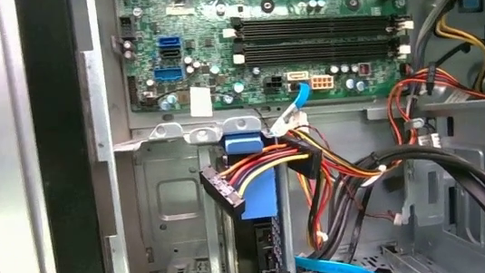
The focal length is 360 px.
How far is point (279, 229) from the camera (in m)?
0.185
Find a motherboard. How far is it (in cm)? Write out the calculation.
Position in the image: (244, 19)
Opposite edges: (120, 24), (404, 24)
Size in the image = 404 − 120 = 284 px
True size ≈ 23.9 cm
Distance = focal length × true size / size in the image = 360 × 23.9 / 284 = 30.3 cm
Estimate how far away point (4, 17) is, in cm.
13.3
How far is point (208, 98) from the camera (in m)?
0.255
